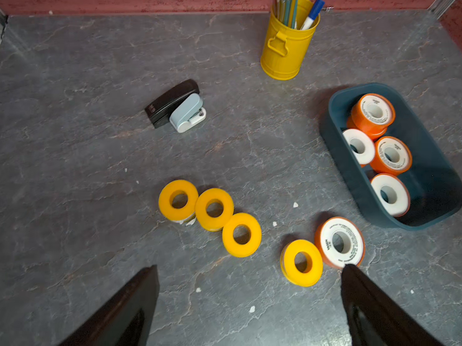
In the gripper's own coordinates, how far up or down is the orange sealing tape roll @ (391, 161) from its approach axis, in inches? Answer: down by 4.3 inches
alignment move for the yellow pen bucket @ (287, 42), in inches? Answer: right by 2.8 inches and up by 3.4 inches
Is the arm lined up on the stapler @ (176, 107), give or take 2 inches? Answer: nope
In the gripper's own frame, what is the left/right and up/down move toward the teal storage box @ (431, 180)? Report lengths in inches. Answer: right by 13.0 inches and down by 4.7 inches
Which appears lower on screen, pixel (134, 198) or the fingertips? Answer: the fingertips
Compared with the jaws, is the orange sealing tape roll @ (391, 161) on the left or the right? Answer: right
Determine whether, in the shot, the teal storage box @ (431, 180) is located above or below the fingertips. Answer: above
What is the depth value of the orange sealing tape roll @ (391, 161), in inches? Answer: 16.4 inches
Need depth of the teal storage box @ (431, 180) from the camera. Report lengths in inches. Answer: 14.9 inches
